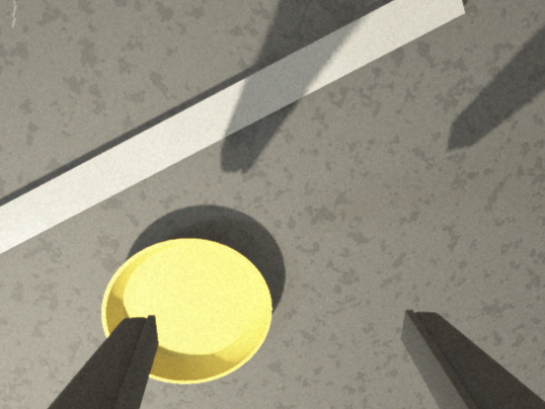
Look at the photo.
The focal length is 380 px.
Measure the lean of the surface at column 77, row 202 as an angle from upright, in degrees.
about 90 deg

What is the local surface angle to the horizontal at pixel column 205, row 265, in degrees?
about 0 deg

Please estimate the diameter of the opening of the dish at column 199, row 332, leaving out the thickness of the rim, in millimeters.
about 66 mm

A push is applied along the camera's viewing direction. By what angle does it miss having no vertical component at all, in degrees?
about 69 deg

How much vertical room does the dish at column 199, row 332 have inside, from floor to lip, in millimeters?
about 9 mm

